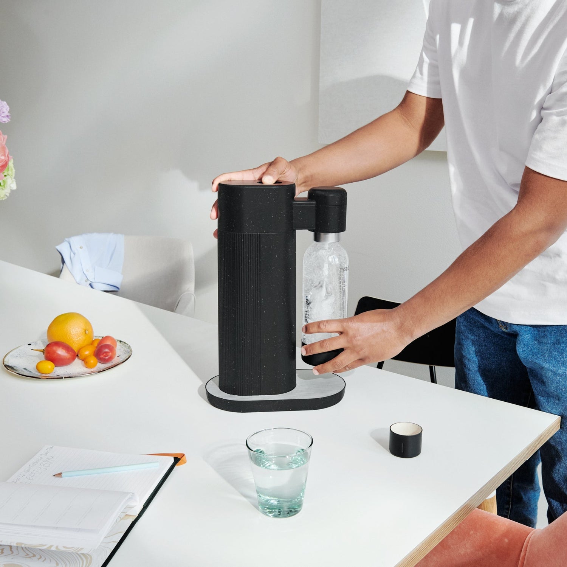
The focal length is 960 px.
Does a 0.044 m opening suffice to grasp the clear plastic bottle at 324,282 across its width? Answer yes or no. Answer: no
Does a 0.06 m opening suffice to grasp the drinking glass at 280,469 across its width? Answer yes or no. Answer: no
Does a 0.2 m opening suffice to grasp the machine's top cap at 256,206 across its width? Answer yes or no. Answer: yes
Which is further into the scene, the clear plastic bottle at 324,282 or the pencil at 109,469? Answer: The clear plastic bottle, by depth.
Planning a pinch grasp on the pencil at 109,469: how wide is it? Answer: Around 0.7 cm across.
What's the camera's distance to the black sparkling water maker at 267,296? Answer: About 168.4 cm.
